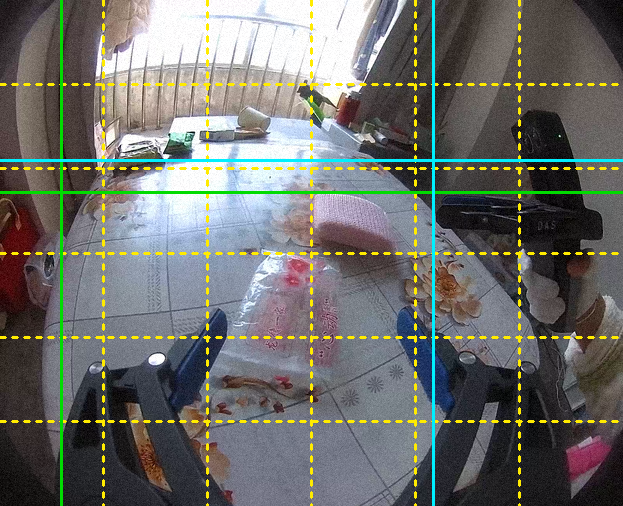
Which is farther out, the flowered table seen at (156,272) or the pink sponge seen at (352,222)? The pink sponge.
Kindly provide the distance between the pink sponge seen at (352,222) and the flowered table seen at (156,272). 0.212 m.
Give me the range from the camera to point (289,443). 0.120 m.
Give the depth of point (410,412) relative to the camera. 0.151 m.
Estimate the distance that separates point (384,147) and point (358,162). 0.565 m.
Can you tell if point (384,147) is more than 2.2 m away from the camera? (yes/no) No.
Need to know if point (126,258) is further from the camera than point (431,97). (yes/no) No.
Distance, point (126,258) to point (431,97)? 1.571 m.
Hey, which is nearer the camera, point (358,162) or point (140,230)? Point (140,230).
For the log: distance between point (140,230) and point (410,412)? 0.320 m.
